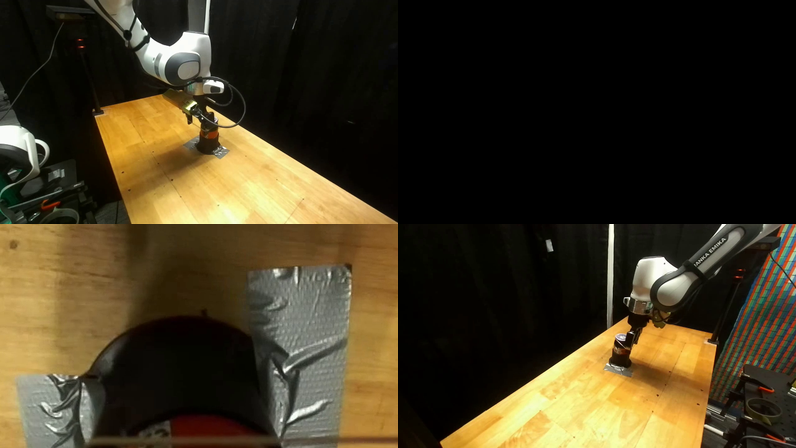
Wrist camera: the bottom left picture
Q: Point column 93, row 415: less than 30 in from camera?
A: Yes.
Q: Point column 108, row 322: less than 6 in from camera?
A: No.
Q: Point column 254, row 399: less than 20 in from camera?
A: Yes.
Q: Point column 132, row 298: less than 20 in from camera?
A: Yes.
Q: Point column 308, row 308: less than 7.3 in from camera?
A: No.
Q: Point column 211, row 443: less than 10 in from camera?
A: Yes.
